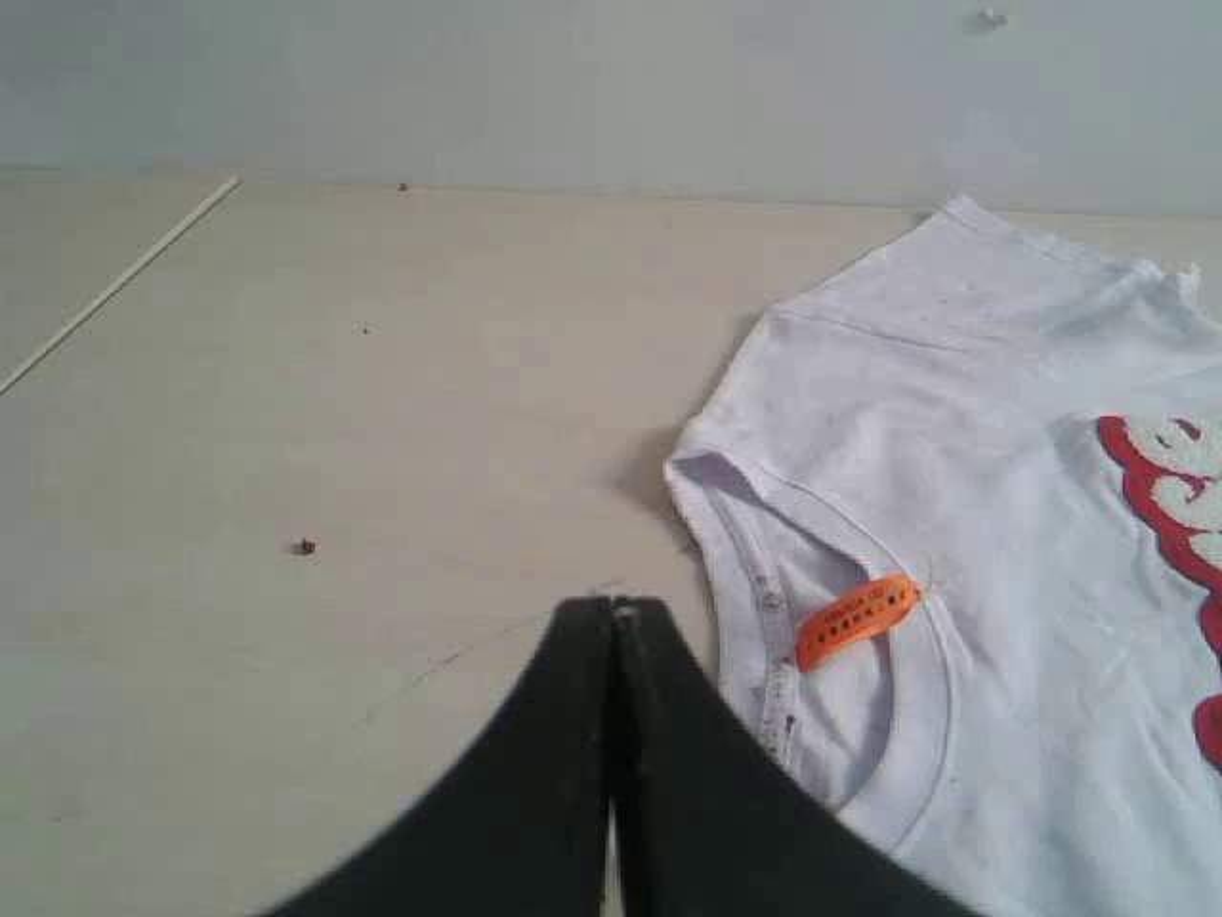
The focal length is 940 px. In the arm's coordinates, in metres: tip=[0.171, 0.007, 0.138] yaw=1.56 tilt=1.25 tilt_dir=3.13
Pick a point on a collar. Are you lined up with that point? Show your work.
Collar: at (753, 595)
Spot straight below the gripper: below the picture
Error right in the picture ≈ 0.053 m
Error up in the picture ≈ 0.162 m
Picture right, in the arm's axes = (cos(yaw), sin(yaw)) = (cos(1.56), sin(1.56)) = (0.011, 1.000)
Picture up, in the arm's axes = (-sin(yaw), cos(yaw)) = (-1.000, 0.011)
Move = error right · picture right + error up · picture up = 0.053 · (0.011, 1.000) + 0.162 · (-1.000, 0.011) = (-0.161, 0.055) m
Target = tip + move = (0.171, 0.007) + (-0.161, 0.055) = (0.010, 0.062) m
Distance to move = √((-0.161)² + 0.055²) = 0.170 m
Lined up (within 0.02 m)? 0.170 ≥ 0.02, so no
